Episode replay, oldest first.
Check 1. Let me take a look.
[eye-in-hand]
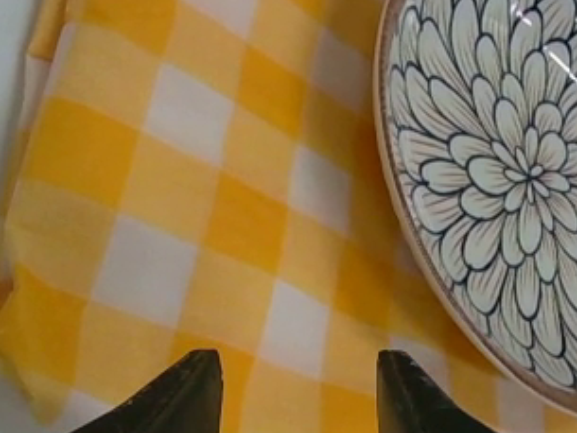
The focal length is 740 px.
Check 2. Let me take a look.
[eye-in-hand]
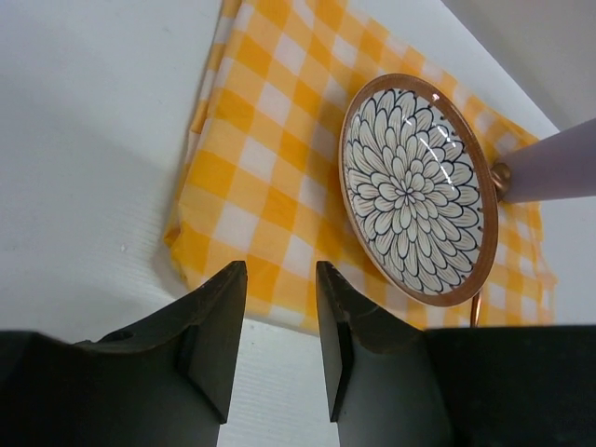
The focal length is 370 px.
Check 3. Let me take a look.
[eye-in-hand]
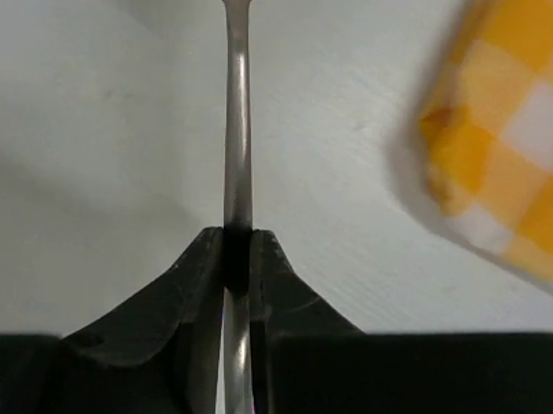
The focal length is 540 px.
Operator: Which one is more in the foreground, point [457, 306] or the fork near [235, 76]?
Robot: Going with the fork near [235, 76].
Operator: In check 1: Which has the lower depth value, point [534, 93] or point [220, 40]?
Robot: Point [220, 40] is the nearer one.
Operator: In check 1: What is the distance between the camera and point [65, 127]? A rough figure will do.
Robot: I'd say 0.20 m.
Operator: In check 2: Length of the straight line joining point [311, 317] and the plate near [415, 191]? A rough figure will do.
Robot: About 0.17 m apart.
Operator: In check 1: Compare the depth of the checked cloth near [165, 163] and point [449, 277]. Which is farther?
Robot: Point [449, 277], by depth.
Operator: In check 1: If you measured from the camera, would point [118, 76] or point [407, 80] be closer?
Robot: Point [118, 76] is closest.
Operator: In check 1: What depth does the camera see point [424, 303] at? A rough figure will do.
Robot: Estimated at 0.26 m.
